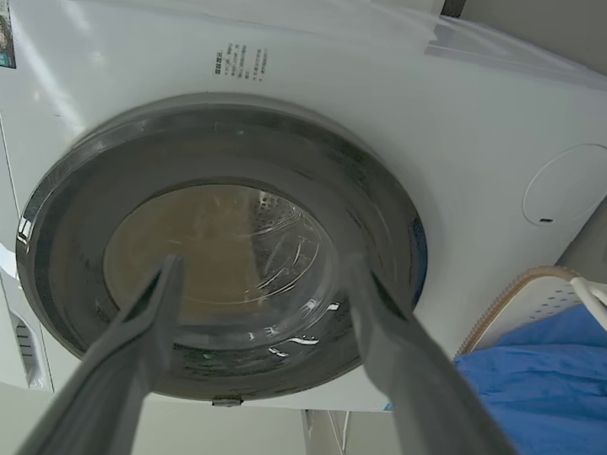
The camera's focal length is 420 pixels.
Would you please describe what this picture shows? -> Two gray gripper fingers reach toward the round, closed glass door of a white front-loading washing machine, with a light-colored basket and blue material at the lower right.
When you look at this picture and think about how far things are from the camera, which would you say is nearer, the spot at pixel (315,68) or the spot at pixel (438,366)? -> The closer one is the spot at pixel (438,366).
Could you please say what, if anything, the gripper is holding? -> Nothing between its fingers
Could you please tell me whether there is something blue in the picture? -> Yes, there is blue material at the lower right.
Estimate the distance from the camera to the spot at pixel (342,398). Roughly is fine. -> Roughly 74 centimeters from the viewpoint.
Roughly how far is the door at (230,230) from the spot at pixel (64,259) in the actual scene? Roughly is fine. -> They're about 20 centimeters apart.
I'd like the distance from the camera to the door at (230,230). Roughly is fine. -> About 54 centimeters from the camera.
